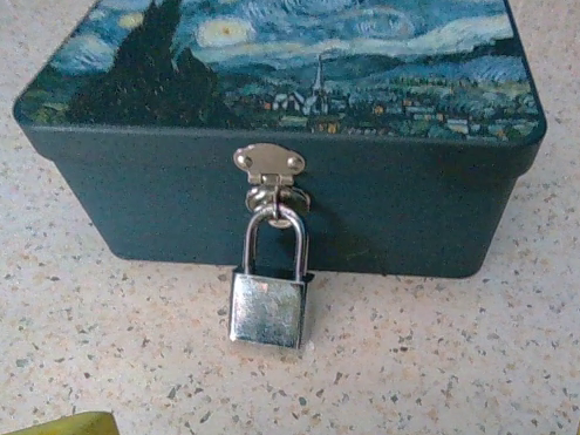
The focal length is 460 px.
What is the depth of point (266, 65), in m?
0.16
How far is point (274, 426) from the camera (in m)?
0.16
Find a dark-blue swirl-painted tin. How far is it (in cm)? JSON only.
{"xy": [349, 208], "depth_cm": 16.5}
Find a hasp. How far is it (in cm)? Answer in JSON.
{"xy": [270, 167], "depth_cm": 14.8}
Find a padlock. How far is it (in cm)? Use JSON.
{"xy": [270, 308], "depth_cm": 16.5}
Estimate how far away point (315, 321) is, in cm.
18.5
